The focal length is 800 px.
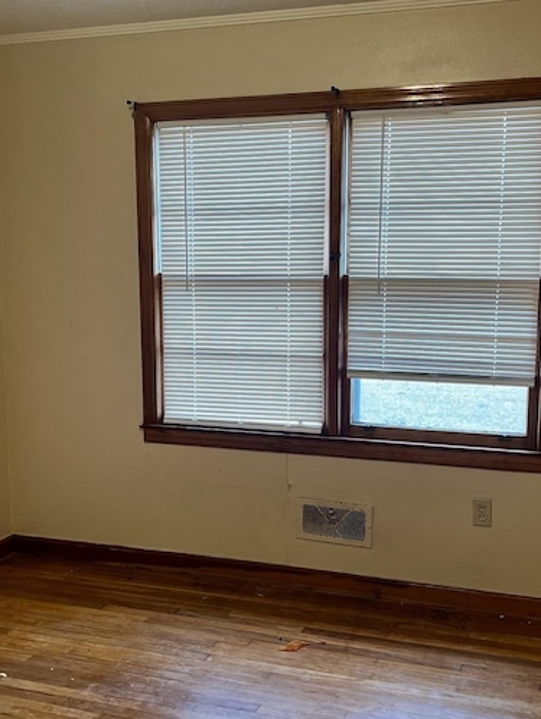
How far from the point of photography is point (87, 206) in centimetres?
391

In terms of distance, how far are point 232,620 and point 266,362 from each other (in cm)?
117

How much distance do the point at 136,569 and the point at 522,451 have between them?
77.7 inches

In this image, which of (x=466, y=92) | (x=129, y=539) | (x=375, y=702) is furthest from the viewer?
(x=129, y=539)

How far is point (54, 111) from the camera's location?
3.91 meters

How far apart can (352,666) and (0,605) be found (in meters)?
1.65

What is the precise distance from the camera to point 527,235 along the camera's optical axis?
3337 millimetres

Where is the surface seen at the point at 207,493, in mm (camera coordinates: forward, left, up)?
(3895, 312, -659)

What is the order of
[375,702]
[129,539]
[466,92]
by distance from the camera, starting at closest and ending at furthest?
[375,702] < [466,92] < [129,539]

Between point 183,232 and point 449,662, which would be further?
point 183,232

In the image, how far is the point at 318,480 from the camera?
3.71m

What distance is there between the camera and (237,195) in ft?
12.1

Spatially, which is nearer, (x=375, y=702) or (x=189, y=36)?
(x=375, y=702)

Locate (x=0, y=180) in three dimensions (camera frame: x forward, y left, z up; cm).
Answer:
(404, 137, 90)

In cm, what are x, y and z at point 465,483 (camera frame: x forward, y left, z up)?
(350, -85, -54)

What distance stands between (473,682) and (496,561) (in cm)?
67

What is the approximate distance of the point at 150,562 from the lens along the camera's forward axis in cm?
402

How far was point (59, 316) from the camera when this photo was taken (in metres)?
4.04

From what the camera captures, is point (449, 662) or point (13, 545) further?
point (13, 545)

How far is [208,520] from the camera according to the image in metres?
3.91

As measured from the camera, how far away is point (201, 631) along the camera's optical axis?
336 centimetres

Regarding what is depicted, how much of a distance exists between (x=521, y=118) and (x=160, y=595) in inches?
103

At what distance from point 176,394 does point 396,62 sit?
1808mm
